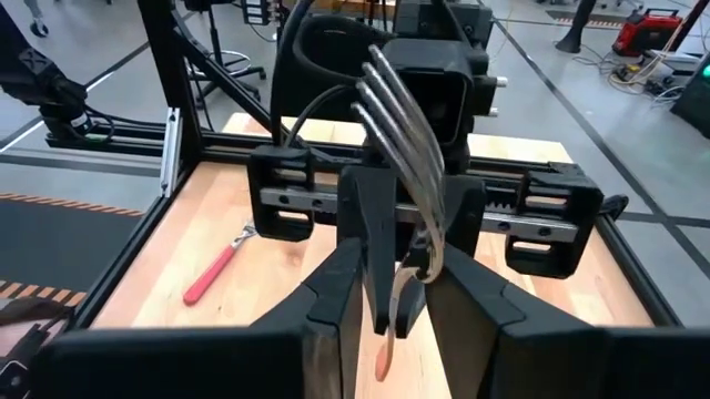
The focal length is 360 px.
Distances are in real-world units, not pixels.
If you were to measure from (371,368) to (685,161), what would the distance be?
3.176m

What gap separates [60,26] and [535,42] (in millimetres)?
5231

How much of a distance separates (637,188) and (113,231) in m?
2.739

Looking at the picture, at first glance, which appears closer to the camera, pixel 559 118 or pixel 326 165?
pixel 326 165

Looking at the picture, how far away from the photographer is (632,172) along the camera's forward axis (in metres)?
2.380

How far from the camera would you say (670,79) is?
340.0 centimetres

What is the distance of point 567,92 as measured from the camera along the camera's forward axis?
3.308 metres

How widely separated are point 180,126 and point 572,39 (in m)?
4.822

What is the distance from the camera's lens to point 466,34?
22.4 cm

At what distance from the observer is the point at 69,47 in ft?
10.482

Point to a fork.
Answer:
(405, 115)

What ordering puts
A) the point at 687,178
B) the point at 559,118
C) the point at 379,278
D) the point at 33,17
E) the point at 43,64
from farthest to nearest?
1. the point at 33,17
2. the point at 559,118
3. the point at 687,178
4. the point at 43,64
5. the point at 379,278

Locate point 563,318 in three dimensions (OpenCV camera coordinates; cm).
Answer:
(3.6, 2.0, 6.1)

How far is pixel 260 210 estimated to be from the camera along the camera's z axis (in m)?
0.210

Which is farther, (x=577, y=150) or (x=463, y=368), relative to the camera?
(x=577, y=150)

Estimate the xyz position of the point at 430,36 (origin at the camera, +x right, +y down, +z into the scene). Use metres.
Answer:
(0.049, -0.103, 0.223)

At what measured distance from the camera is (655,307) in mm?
480

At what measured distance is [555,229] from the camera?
0.593ft
